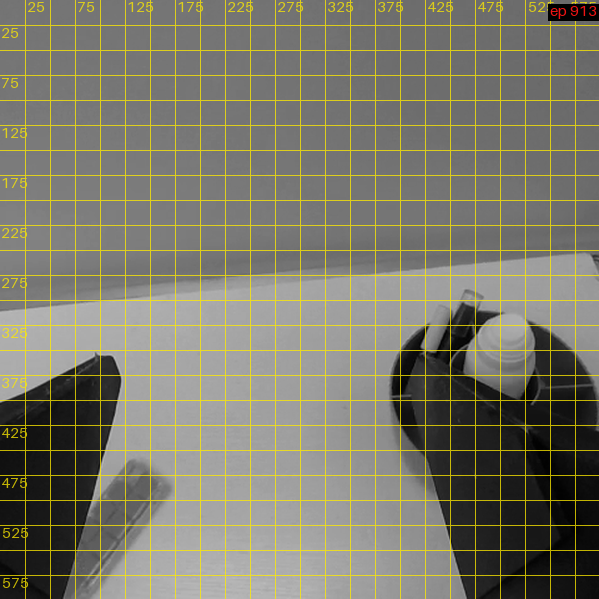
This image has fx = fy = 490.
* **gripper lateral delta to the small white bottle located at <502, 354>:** Right: 151 millimeters
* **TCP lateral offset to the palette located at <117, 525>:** Left: 136 millimeters
